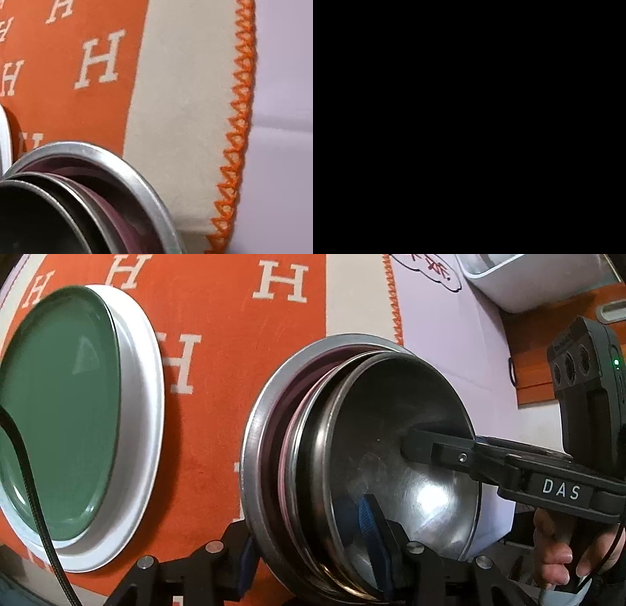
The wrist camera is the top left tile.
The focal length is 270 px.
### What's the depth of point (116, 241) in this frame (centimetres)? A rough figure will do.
9cm.

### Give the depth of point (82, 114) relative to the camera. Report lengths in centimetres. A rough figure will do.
21cm.

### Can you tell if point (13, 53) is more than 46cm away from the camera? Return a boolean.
False

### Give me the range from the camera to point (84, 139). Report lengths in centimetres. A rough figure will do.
20cm.

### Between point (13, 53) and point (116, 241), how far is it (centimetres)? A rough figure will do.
31cm.

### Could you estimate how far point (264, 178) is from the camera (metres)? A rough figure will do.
0.13m.

